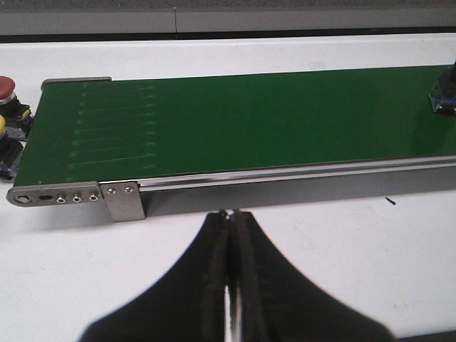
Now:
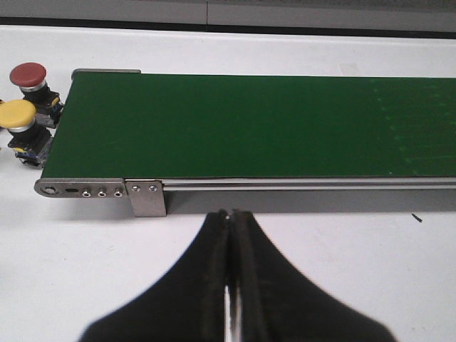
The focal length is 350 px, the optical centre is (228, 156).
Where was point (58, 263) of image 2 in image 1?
[37, 274]
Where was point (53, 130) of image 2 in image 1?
[25, 142]
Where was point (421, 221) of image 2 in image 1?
[394, 203]
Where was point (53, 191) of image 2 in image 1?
[27, 200]
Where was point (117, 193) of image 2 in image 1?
[93, 197]
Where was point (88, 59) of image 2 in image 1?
[59, 72]
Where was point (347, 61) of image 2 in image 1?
[314, 60]
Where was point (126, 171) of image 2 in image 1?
[101, 175]
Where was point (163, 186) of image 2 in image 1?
[139, 186]
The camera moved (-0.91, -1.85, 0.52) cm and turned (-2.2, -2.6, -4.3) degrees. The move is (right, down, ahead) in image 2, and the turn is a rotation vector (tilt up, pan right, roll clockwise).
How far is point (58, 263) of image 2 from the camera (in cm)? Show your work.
In image 1: (37, 274)
Lens distortion: small
With the camera's turn undone = (37, 274) rotated by (2.2, 2.6, 4.3) degrees = (52, 243)
Disparity in y = 243 - 263 = -20 px
Pixels from centre = 243 - 156 = 87 px
Depth = (focal length · move down - pixels from centre · move ahead) / disparity = (350 · (-1.85) - 87 · 0.52) / (-20) = (-647.5 - 45.24) / (-20) = -692.74 / (-20) = 34.6 cm
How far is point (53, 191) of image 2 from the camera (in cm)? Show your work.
In image 1: (27, 200)
Lens distortion: small
With the camera's turn undone = (27, 200) rotated by (2.2, 2.6, 4.3) degrees = (46, 171)
Disparity in y = 171 - 191 = -20 px
Pixels from centre = 171 - 156 = 15 px
Depth = (focal length · move down - pixels from centre · move ahead) / disparity = (350 · (-1.85) - 15 · 0.52) / (-20) = (-647.5 - 7.8) / (-20) = -655.3 / (-20) = 32.8 cm
